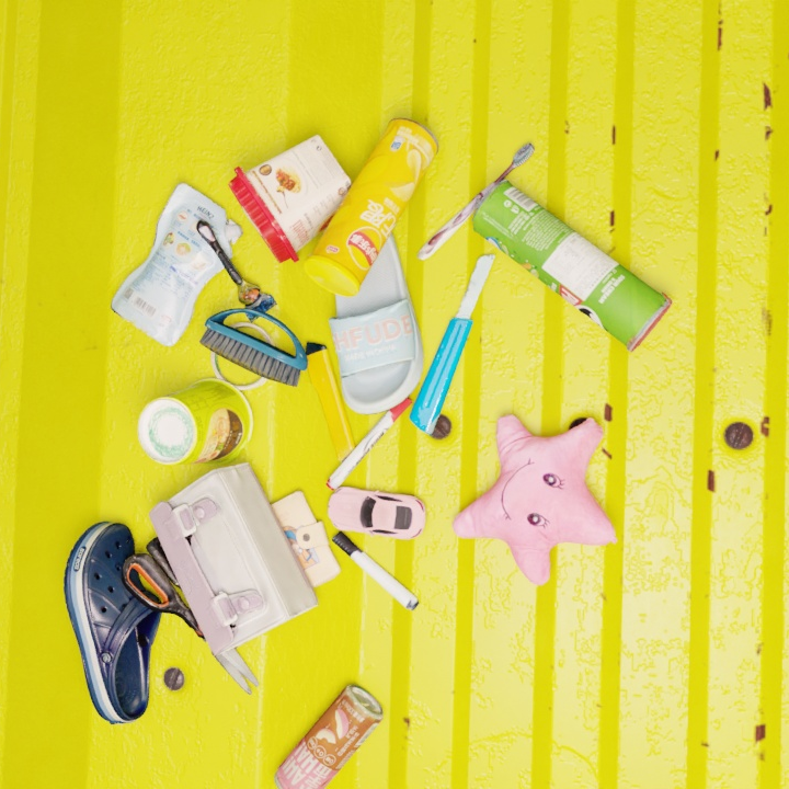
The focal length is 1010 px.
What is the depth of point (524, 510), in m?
1.086
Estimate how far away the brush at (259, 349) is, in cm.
123.2
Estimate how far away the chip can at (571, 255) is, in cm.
113.3
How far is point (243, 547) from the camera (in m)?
1.167
